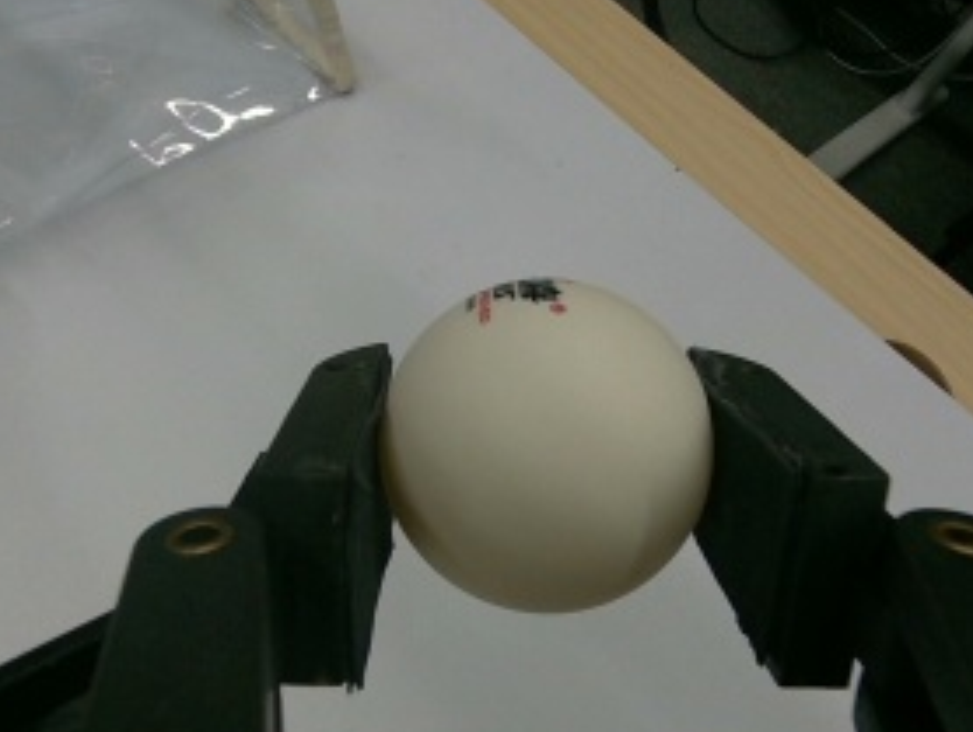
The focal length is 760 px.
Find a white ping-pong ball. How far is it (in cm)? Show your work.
Location: (544, 436)
Edge pixels: (546, 281), (546, 611)
Apparent size = 611 - 281 = 330 px
Actual size ≈ 3.7 cm
Depth = focal length · actual size / apparent size = 760 · 3.7 / 330 = 8.5 cm
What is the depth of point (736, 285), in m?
0.335
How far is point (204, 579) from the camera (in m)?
0.062
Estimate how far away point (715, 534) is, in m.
0.087
